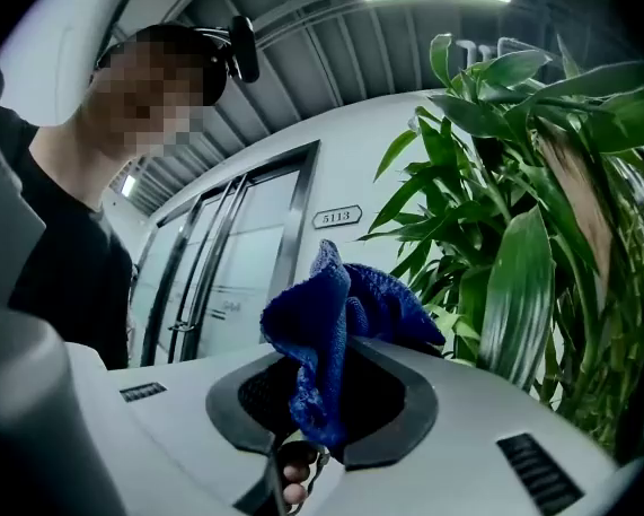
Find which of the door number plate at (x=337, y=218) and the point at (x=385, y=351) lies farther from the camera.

The door number plate at (x=337, y=218)

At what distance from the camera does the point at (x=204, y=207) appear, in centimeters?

190 cm

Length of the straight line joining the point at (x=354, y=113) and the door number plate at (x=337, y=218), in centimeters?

126 cm

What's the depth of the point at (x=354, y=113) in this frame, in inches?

51 in

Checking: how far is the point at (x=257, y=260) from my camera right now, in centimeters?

105 cm

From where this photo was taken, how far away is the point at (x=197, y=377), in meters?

0.05 m

